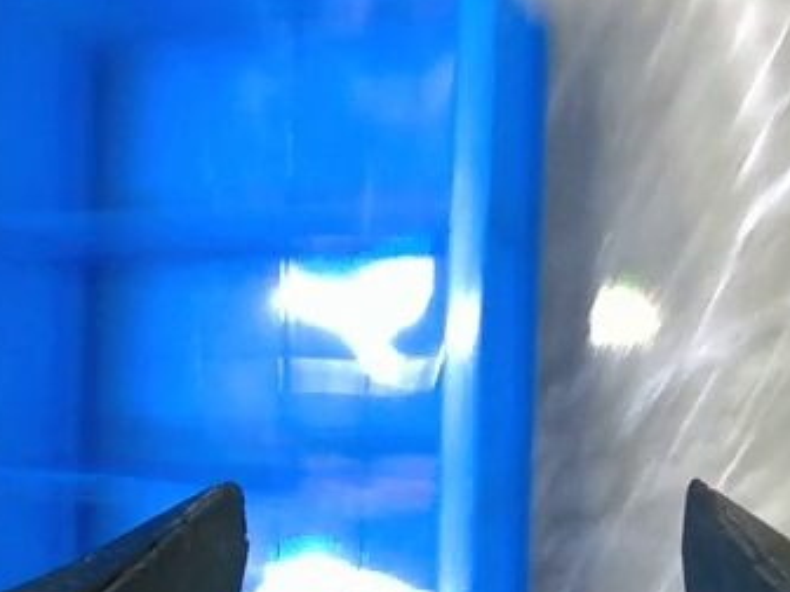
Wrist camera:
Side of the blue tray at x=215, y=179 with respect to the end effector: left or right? Left
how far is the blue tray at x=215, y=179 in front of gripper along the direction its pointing Around 20.5 cm
